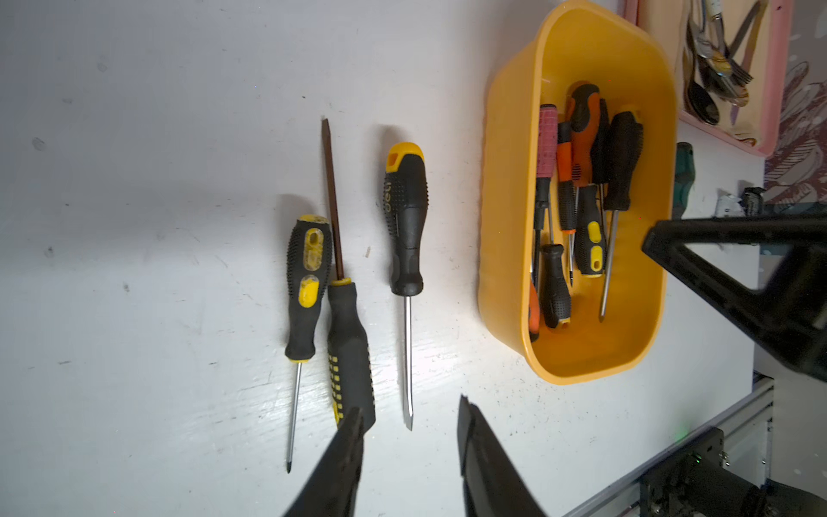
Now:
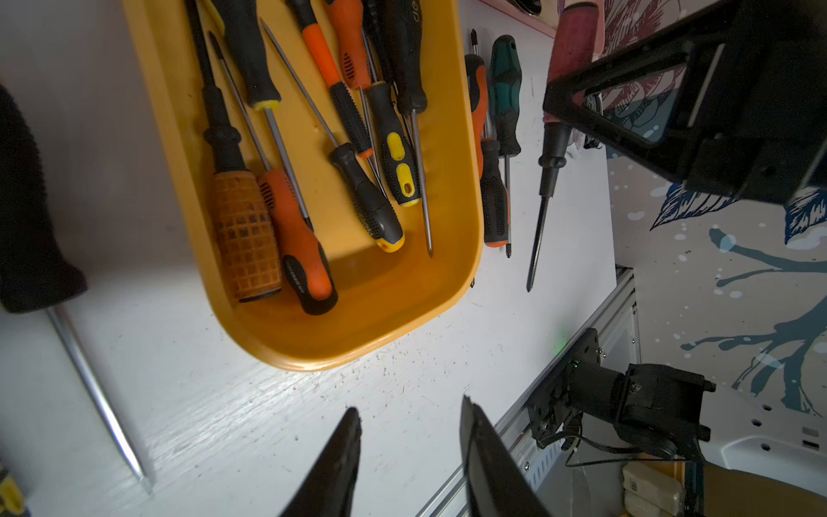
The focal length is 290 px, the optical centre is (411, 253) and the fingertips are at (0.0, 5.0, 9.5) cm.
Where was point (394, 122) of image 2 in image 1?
[597, 214]
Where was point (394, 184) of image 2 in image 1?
[586, 259]
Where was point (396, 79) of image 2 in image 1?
[608, 182]
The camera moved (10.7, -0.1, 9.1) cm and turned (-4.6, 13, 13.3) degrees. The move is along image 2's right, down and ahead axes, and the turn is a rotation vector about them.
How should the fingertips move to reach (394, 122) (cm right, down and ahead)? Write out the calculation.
In image 1: (597, 214)
Lens distortion: small
Corrected for the turn = (597, 214) rotated by (4.6, -13, -13.3) degrees = (503, 164)
Disparity in x = 503 - 394 = 109 px
Pixels from centre = 503 - 411 = 92 px
Depth = (focal length · move right - pixels from centre · move ahead) / disparity = (290 · 10.7 - 92 · 9.1) / 109 = (3103 - 837.2) / 109 = 2265.8 / 109 = 20.8 cm
Right of the camera ≈ -1.2 cm
Down from the camera ≈ -8.7 cm
Offset = (right, down, depth) - fingertips = (-1.2, -8.7, 20.8) - (0.0, 5.0, 9.5) = (-1.2, -13.7, 11.3) cm
Between the fingers? no
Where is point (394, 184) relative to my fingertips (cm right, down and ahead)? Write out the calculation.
In image 1: (586, 259)
Lens distortion: small
Corrected for the turn = (586, 259) rotated by (4.6, -13, -13.3) degrees = (502, 207)
Disparity in x = 502 - 394 = 108 px
Pixels from centre = 502 - 411 = 91 px
Depth = (focal length · move right - pixels from centre · move ahead) / disparity = (290 · 10.7 - 91 · 9.1) / 108 = (3103 - 828.1) / 108 = 2274.9 / 108 = 21.1 cm
Right of the camera ≈ -1.3 cm
Down from the camera ≈ -4.7 cm
Offset = (right, down, depth) - fingertips = (-1.3, -4.7, 21.1) - (0.0, 5.0, 9.5) = (-1.3, -9.7, 11.6) cm
Between the fingers? no
